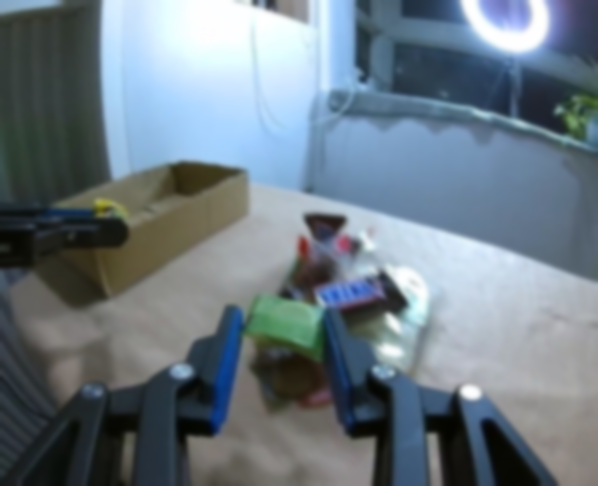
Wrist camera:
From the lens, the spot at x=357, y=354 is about nine centimetres away.
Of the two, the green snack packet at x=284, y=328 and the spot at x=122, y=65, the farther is the spot at x=122, y=65.
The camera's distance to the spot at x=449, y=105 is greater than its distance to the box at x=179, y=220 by thirty-five centimetres.
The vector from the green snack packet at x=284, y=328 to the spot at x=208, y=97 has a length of fifty-two centimetres.
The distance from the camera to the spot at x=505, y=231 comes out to sixty-nine centimetres.
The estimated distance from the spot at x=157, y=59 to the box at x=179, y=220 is twenty-nine centimetres.
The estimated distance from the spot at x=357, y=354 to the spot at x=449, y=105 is seventy-nine centimetres.
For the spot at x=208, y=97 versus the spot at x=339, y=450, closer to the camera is the spot at x=339, y=450.
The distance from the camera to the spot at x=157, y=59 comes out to thirty-seven centimetres.
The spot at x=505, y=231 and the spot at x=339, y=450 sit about seventy-nine centimetres from each other.
